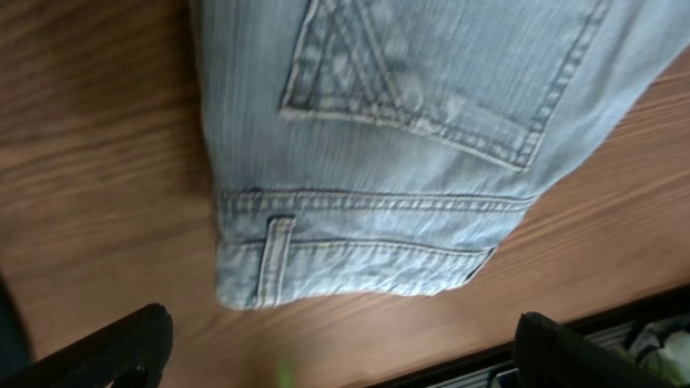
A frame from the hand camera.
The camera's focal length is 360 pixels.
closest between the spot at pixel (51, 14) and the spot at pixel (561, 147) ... The spot at pixel (51, 14).
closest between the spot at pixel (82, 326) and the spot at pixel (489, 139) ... The spot at pixel (489, 139).
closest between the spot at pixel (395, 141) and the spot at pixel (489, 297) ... The spot at pixel (395, 141).
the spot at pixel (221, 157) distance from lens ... 14.7 cm.
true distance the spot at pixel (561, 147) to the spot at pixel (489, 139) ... 4.7 cm.
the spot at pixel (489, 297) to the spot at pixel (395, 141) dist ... 23.9 cm.
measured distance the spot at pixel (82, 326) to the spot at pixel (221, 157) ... 19.1 cm.
